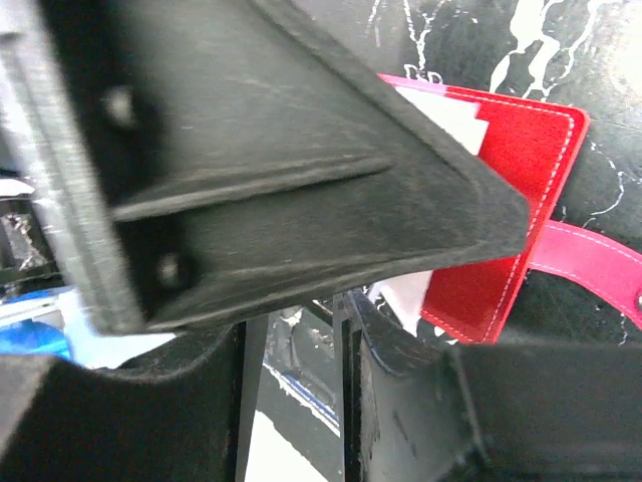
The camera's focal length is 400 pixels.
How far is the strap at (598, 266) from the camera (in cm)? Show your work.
True size: about 2.1 cm
Opposite edges: (586, 288), (613, 240)
Size in the image = sqrt((613 - 586)^2 + (288 - 240)^2) = 55 px
Depth = focal length * true size / size in the image = 400 * 2.1 / 55 = 15.3 cm
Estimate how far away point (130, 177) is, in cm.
6.5
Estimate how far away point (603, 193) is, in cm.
14.9
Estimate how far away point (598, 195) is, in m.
0.15
